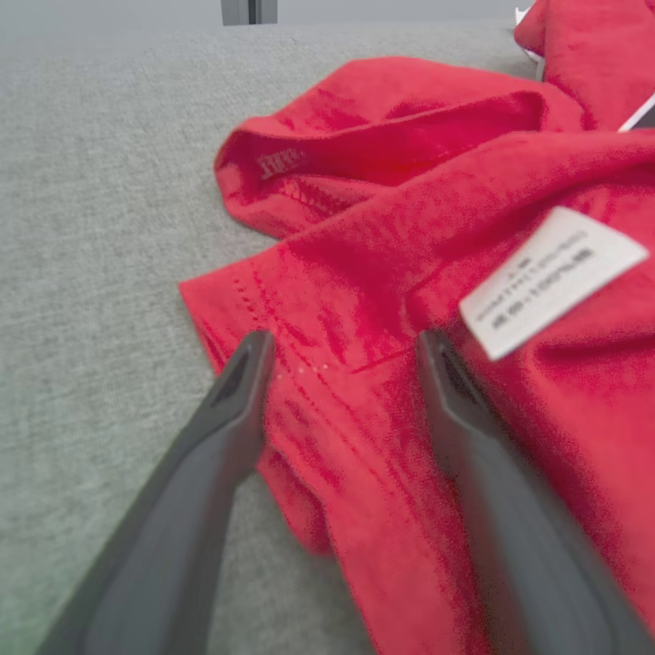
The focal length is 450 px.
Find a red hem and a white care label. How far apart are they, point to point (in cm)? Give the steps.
Red hem: at (324, 400), depth: about 9.5 cm
White care label: at (551, 278), depth: about 7.9 cm
Gap across the image: about 4.8 cm
Depth gap = 9.5 - 7.9 = 1.6 cm
Total distance = sqrt(gap across the image^2 + depth gap^2) = sqrt(4.8^2 + 1.6^2) = 5.1 cm
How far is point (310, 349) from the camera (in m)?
0.102
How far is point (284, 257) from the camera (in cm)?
10.9
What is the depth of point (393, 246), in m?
0.101
